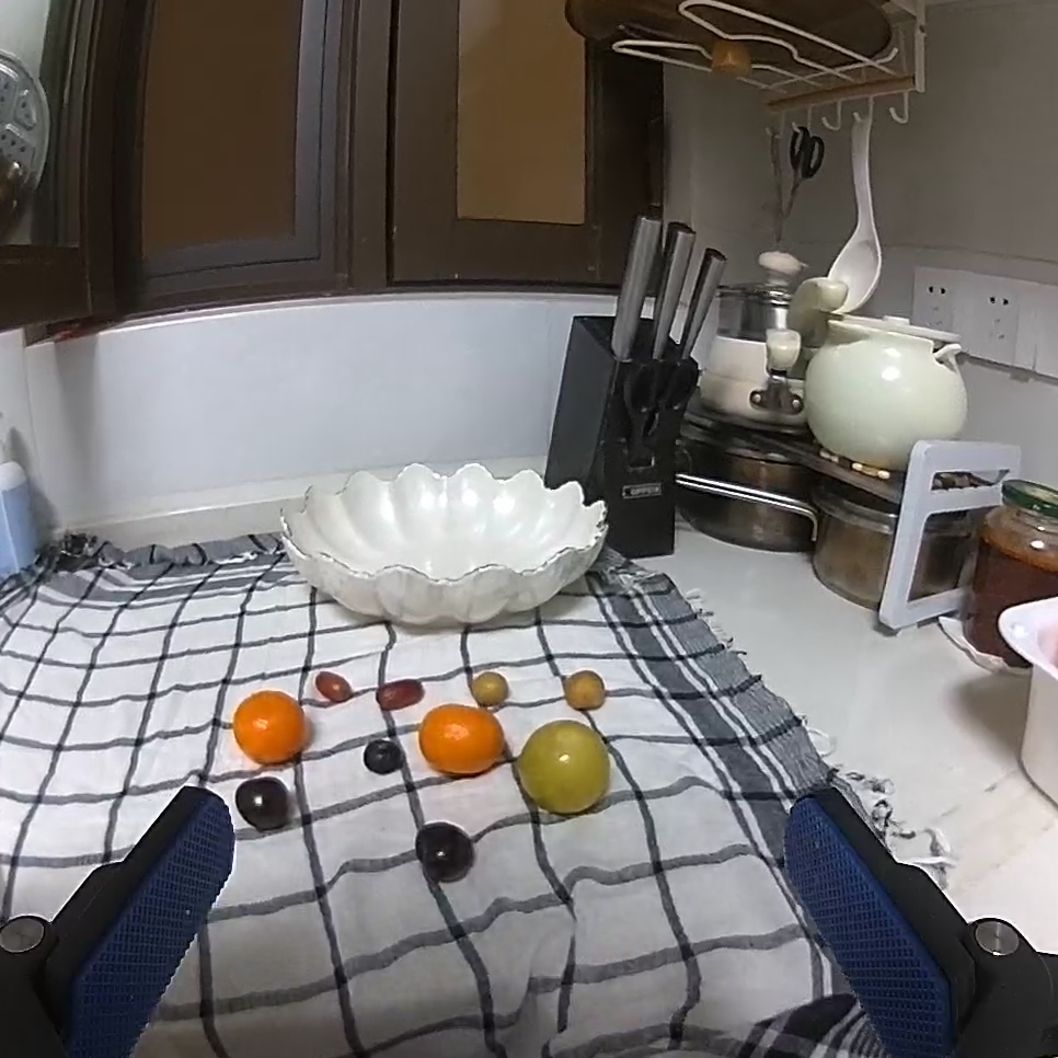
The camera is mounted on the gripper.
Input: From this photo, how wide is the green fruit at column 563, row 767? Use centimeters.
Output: roughly 4.8cm
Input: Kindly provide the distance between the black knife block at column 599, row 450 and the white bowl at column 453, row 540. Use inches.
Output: roughly 6.7in
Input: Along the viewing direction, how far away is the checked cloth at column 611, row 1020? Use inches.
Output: roughly 8.8in
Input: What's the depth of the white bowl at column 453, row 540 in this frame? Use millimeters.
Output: roughly 676mm
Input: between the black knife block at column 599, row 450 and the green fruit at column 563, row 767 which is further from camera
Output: the black knife block
